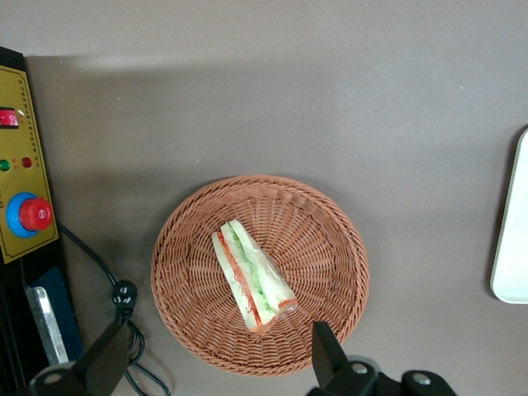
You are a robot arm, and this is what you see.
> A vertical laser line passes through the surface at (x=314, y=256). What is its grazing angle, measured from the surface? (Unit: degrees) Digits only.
81
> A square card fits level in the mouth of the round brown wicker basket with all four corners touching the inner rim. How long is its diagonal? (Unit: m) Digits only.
0.271
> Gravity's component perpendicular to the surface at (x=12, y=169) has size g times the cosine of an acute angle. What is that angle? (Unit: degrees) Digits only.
87
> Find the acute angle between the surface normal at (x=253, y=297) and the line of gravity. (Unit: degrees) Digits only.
42
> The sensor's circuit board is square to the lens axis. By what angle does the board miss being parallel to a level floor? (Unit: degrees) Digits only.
11
